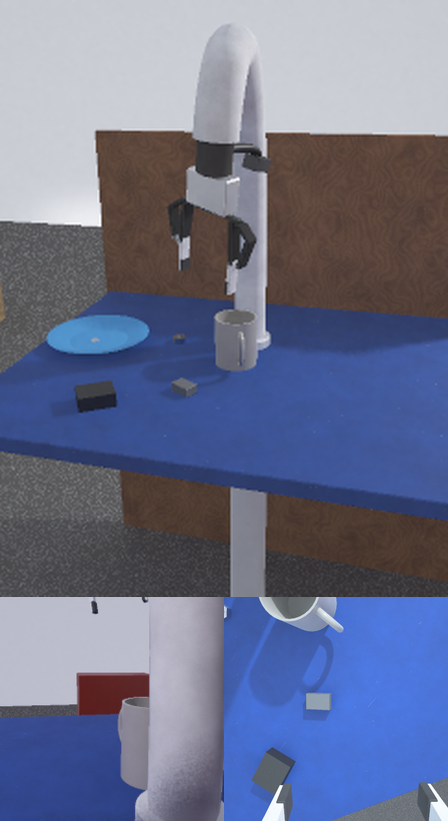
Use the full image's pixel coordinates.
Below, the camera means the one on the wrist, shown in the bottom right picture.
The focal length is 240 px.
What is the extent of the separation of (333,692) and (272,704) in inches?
4.69

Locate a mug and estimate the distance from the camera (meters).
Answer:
[300, 608], 0.404 meters

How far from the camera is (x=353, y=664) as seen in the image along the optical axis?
16.03 inches

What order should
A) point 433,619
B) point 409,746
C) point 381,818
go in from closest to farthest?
1. point 433,619
2. point 409,746
3. point 381,818

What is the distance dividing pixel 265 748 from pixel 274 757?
1.61 inches

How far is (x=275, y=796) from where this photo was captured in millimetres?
166

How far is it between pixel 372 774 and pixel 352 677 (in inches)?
7.06

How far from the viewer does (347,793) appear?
1.487 feet

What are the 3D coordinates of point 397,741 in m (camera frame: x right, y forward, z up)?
(0.107, 0.417, -0.057)

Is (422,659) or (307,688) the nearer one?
(422,659)

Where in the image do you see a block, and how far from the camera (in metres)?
(319,701), 0.412 metres

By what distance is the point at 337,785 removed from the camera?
1.491 feet

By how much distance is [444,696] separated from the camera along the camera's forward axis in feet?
1.27

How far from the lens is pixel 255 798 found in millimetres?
496

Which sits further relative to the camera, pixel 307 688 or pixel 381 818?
pixel 381 818

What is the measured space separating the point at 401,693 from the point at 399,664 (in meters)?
0.05

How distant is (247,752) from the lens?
479mm

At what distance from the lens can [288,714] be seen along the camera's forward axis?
0.45 m

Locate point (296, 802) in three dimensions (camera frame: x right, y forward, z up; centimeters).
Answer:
(-7.7, 47.8, -18.5)
